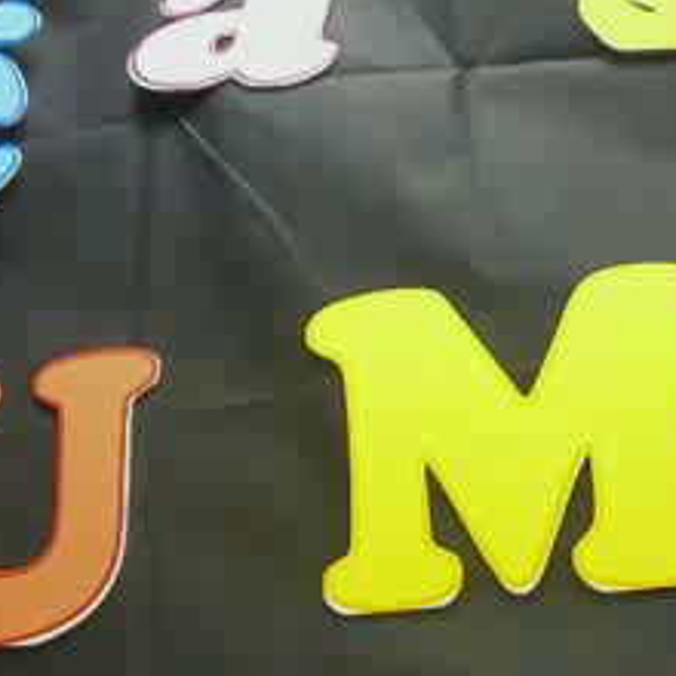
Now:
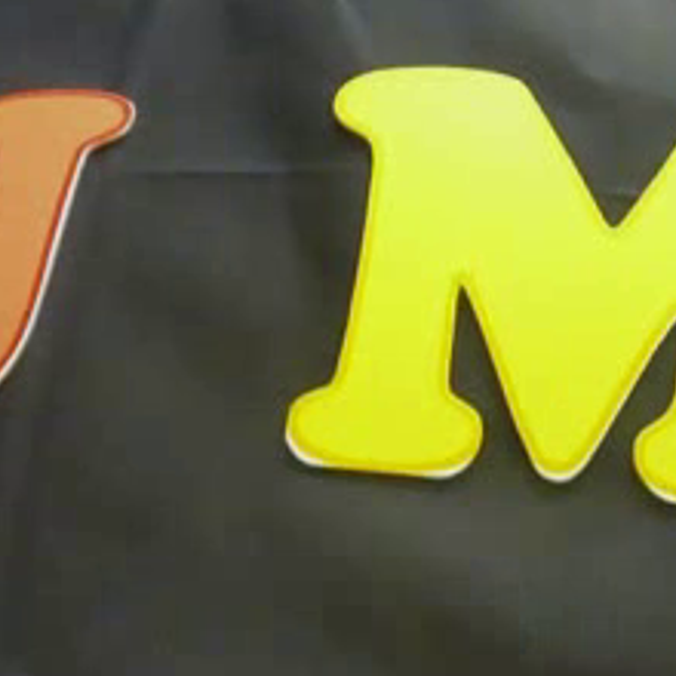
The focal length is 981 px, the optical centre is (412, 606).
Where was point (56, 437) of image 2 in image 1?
[161, 621]
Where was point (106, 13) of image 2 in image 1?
[113, 274]
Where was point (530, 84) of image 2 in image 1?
[445, 292]
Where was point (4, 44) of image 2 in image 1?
[39, 309]
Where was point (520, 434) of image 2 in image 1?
[489, 565]
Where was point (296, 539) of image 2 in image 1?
[347, 667]
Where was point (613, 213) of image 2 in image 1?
[523, 386]
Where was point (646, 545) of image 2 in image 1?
[600, 624]
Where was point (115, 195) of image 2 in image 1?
[159, 429]
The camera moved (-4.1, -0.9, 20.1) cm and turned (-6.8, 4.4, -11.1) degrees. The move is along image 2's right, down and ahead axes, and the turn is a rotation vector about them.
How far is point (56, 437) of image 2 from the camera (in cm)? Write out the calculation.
In image 1: (161, 621)
Lens distortion: too large to triangulate
Depth by eye ≈ 53.5 cm
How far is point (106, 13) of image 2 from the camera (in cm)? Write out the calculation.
In image 1: (113, 274)
Lens distortion: too large to triangulate
Depth by eye ≈ 53.8 cm
